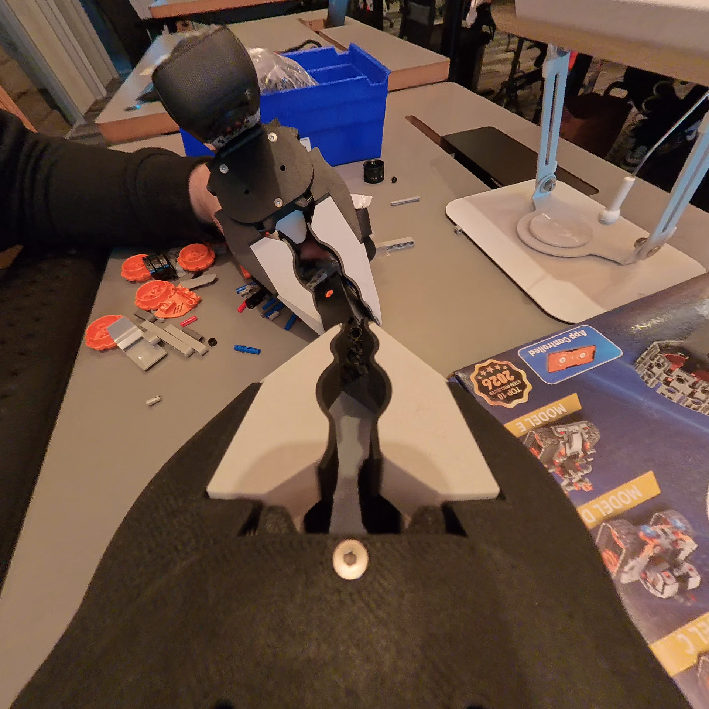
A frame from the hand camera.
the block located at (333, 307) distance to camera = 8.5 inches
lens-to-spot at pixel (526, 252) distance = 12.3 inches
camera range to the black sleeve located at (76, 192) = 12.1 inches
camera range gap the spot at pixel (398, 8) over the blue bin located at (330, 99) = 166.6 inches
